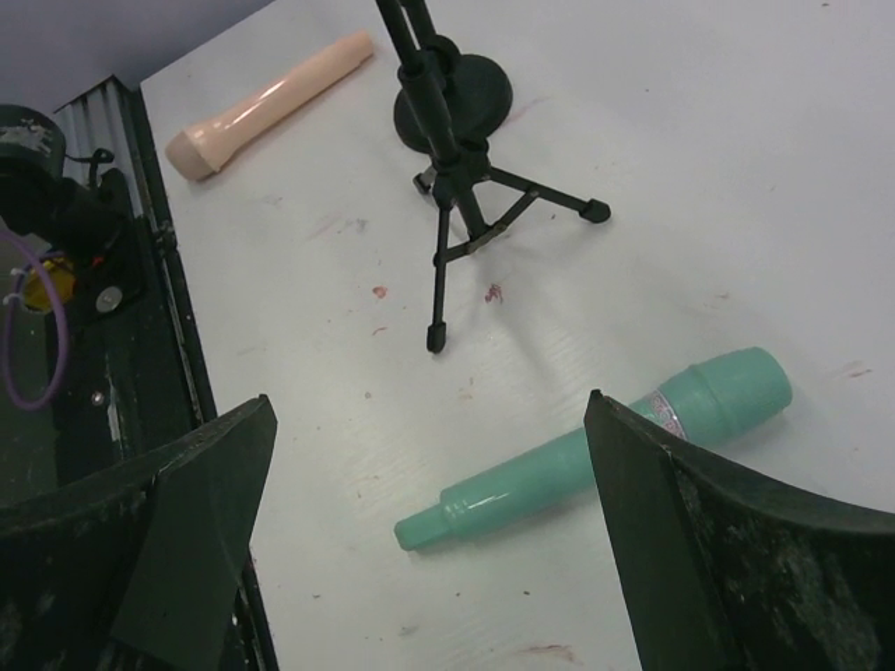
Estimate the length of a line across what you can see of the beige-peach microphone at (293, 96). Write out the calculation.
Actual span: about 23.2 cm
Opposite edges: (174, 166), (372, 51)
Span in the image = sqrt((372 - 174)^2 + (166 - 51)^2) = 229 px
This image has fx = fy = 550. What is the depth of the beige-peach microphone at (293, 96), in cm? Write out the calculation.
Depth = focal length * actual span / span in the image = 550 * 23.2 / 229 = 55.7 cm
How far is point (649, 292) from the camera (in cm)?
37.0
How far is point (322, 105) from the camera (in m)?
0.56
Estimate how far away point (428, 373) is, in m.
0.39
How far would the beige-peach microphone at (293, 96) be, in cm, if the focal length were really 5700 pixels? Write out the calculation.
Depth = focal length * actual span / span in the image = 5700 * 23.2 / 229 = 577.5 cm
